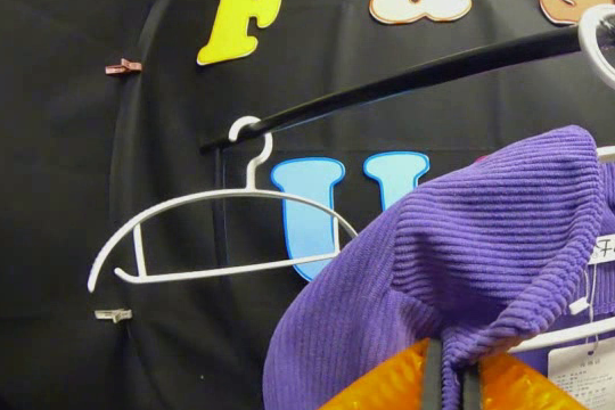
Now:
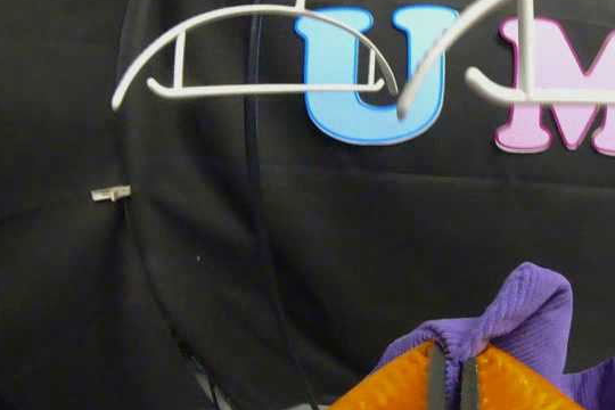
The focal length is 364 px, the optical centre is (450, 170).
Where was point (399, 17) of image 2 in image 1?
[370, 166]
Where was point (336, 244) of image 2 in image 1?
hidden
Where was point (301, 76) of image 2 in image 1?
[280, 226]
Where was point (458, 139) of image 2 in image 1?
hidden
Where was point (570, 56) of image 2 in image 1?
hidden
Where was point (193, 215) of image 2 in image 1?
[190, 341]
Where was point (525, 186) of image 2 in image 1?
hidden
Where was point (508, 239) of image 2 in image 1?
hidden
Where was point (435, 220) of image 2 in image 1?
hidden
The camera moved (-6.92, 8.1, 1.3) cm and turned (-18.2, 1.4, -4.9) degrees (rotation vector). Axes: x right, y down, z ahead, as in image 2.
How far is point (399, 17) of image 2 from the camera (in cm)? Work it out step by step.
Match in image 1: (370, 166)
Lens distortion: too large to triangulate
Estimated depth ≈ 65.0 cm
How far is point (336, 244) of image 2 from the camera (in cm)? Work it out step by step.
Match in image 1: hidden, so can't triangulate
Estimated depth ≈ 77.1 cm
